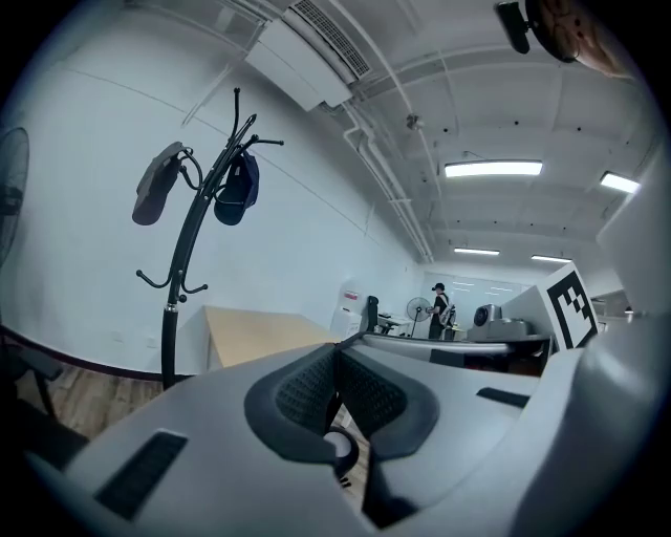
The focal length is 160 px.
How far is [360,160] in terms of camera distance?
2272 millimetres

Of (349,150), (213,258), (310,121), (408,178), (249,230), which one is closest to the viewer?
(213,258)

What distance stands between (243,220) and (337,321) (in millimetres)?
1707

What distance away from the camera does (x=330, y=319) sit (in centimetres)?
217.2

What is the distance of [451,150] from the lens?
1816mm

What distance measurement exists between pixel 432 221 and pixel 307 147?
3.847 m

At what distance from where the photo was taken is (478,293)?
358.0cm

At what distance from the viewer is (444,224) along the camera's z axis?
3.823m

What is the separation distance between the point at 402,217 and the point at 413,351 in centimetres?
316.2

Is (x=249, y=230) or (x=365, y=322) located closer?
(x=249, y=230)

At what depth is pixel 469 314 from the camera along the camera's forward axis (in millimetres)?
3552

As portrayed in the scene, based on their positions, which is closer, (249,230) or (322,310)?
(249,230)

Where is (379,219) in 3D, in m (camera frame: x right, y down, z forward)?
(0.812, -0.876, 2.806)

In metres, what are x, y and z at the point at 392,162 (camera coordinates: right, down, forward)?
(0.922, -1.685, 2.189)

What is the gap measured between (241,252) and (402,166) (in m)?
2.798

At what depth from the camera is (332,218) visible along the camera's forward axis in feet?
6.585

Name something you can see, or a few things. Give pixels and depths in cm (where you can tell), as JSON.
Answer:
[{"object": "coat rack", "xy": [185, 262]}, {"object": "dark cap", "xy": [237, 189], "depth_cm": 50.7}]

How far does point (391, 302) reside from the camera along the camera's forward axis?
357.8 cm
